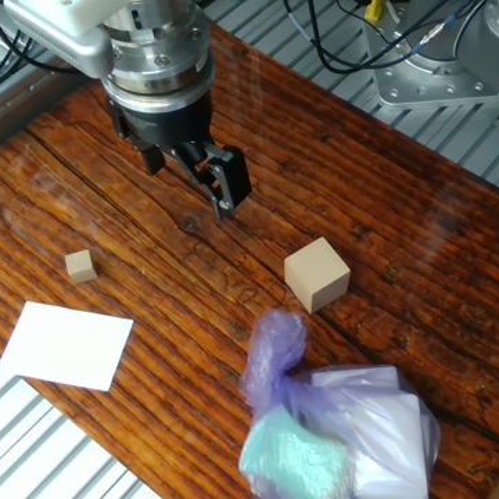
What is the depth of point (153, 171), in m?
0.655
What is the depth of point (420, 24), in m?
0.955
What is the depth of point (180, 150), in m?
0.563
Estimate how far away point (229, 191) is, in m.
0.563
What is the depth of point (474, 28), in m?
0.893
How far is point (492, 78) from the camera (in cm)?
90.2
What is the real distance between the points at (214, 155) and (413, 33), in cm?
55.4
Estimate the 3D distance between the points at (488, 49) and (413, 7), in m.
0.147
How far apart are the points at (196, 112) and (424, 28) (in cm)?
55.3
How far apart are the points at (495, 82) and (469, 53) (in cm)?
5.7
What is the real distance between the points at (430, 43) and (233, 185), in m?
0.541
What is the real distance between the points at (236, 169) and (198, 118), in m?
0.058
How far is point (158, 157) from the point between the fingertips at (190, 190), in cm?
4.7
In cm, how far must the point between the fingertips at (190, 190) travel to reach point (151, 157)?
5.0
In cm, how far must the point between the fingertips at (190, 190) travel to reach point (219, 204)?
5.7
